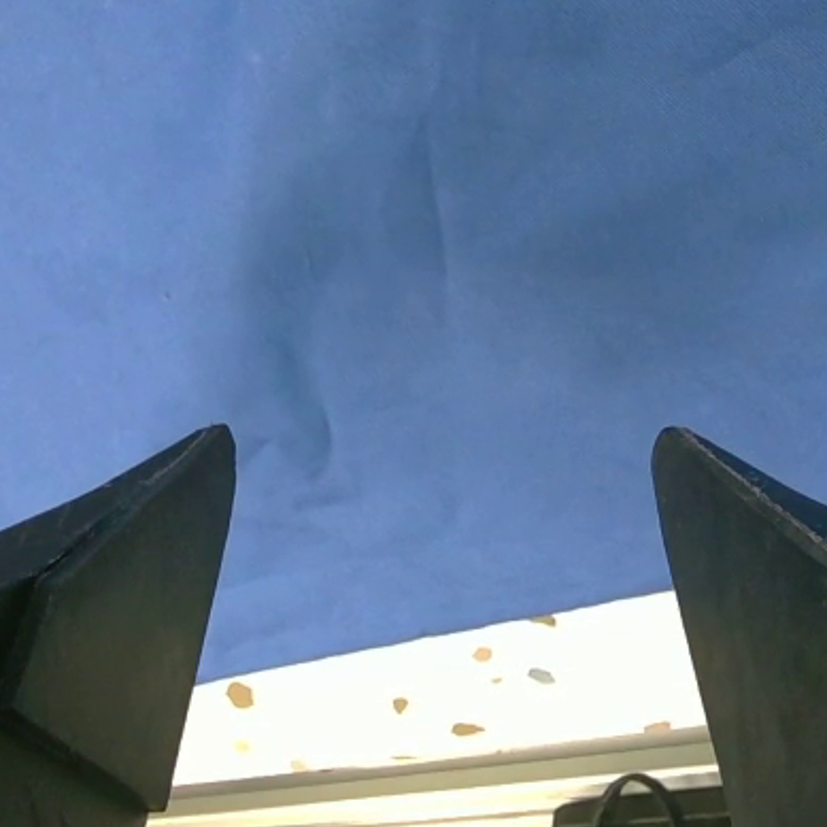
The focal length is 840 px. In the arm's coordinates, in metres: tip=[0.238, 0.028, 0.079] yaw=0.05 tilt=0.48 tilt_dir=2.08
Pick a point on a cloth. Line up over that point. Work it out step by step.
Cloth: at (456, 156)
Spot straight below the gripper: (504, 305)
Offset right in the image: about -0.011 m
Offset up in the image: about 0.038 m
Image right, in the arm's axes = (cos(yaw), sin(yaw)) = (cos(0.05), sin(0.05)) = (0.999, 0.050)
Image up, in the arm's axes = (-sin(yaw), cos(yaw)) = (-0.050, 0.999)
Move = offset right * image right + offset up * image up = -0.011 * (0.999, 0.050) + 0.038 * (-0.050, 0.999) = (-0.013, 0.037) m
New position = tip + move = (0.238, 0.028) + (-0.013, 0.037) = (0.225, 0.065) m
Distance to move = sqrt((-0.013)^2 + 0.037^2) = 0.039 m
Lined up already (within 0.02 m)? 0.039 >= 0.02, so no
